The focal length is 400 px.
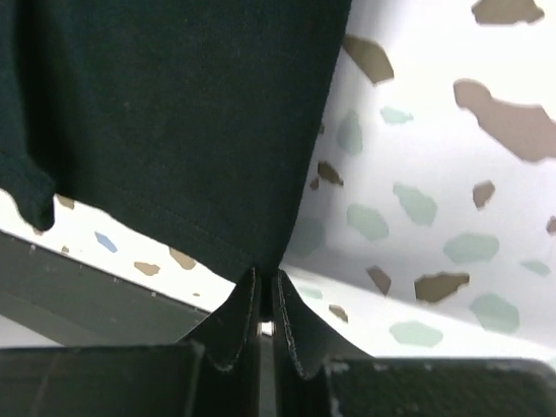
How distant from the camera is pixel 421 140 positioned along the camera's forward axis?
109 millimetres

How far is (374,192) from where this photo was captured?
124mm

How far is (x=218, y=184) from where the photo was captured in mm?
141

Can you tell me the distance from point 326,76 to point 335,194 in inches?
1.53

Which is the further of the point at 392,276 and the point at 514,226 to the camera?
the point at 392,276

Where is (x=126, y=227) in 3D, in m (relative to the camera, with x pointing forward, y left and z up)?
(0.191, 0.073, -0.009)

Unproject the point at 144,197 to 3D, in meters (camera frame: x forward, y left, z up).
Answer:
(0.163, 0.055, 0.005)

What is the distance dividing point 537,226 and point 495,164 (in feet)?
0.073

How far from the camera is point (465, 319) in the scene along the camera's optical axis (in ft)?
0.451

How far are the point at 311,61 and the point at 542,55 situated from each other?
0.170 feet

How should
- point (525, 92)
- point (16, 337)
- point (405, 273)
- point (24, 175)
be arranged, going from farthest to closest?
point (16, 337), point (24, 175), point (405, 273), point (525, 92)

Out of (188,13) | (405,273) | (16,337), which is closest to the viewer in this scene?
(188,13)

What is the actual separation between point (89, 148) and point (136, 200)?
1.09 inches

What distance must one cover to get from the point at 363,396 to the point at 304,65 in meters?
0.093

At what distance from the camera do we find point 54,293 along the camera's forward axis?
26.3 cm

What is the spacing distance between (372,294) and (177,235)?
0.274 feet

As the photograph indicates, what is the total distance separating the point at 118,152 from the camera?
0.155 m

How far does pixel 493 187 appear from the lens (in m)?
0.108

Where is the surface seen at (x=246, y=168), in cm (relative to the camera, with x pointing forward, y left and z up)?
(13.3, 1.1, 1.3)

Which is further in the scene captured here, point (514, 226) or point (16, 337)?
point (16, 337)

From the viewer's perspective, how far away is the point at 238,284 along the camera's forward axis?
11.8 cm

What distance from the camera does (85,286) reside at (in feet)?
0.785

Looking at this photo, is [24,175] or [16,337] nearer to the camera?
[24,175]
